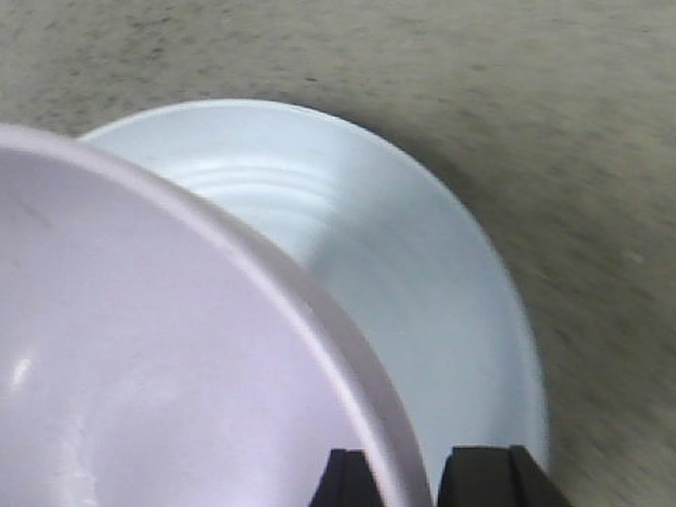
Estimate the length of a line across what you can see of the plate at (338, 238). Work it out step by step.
Real size ≈ 17.1 cm
Endpoints: (203, 101), (548, 451)
Size in pixels = sqrt((548 - 203)^2 + (451 - 101)^2) = 491 px
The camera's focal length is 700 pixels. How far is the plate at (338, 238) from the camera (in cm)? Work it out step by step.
Depth = focal length * real size / size in pixels = 700 * 17.1 / 491 = 24.4 cm
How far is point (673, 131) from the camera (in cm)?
25.8
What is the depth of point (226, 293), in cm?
13.2
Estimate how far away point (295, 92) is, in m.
0.286
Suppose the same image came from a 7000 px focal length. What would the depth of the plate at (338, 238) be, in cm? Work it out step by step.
Depth = focal length * real size / size in pixels = 7000 * 17.1 / 491 = 243.8 cm
